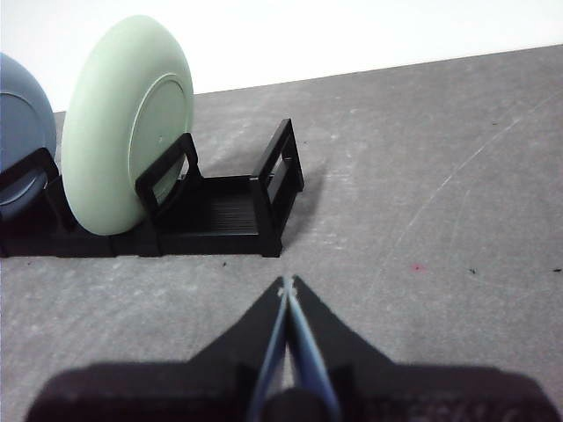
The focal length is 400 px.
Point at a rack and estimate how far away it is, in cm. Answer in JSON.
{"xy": [233, 214], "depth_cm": 39.2}
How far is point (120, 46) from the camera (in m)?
0.285
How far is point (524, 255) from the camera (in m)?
0.284
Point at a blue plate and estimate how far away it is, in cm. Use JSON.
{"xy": [28, 129], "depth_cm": 44.5}
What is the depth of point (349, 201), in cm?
38.4
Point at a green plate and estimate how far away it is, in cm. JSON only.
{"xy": [132, 105], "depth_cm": 30.0}
